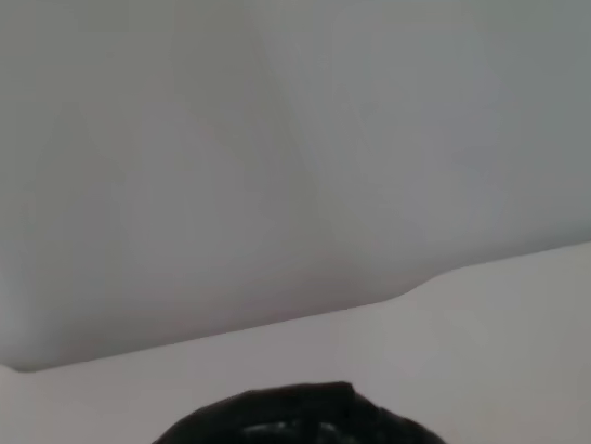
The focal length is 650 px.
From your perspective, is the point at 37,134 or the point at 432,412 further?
the point at 37,134

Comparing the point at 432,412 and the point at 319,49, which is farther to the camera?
the point at 319,49

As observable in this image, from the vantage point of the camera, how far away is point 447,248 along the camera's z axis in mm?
497

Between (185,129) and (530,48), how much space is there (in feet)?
0.783

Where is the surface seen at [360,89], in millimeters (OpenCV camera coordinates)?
(44, -89, 439)

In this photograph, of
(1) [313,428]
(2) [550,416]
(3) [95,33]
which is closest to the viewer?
(1) [313,428]

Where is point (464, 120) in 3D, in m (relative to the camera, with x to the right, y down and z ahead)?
(0.115, -0.069, 0.441)

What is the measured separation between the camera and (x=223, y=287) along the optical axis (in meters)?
0.540

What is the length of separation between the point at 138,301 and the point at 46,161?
136 mm

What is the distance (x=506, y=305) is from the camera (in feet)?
1.449

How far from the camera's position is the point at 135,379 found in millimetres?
511

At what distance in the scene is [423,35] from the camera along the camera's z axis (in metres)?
0.415

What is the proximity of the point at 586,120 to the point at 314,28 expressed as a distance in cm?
19.0

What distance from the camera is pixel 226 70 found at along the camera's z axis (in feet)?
1.461

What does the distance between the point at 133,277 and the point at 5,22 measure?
0.212 metres

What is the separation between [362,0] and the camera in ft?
1.338

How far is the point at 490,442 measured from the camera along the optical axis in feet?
1.129

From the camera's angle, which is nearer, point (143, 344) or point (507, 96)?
point (507, 96)

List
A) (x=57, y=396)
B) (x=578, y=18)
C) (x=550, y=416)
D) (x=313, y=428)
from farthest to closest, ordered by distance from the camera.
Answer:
(x=57, y=396)
(x=578, y=18)
(x=550, y=416)
(x=313, y=428)

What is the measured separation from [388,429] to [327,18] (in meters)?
0.309

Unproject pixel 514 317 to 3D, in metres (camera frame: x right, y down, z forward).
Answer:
(0.144, 0.063, 0.427)

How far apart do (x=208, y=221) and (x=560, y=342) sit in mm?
266

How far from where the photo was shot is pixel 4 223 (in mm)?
540
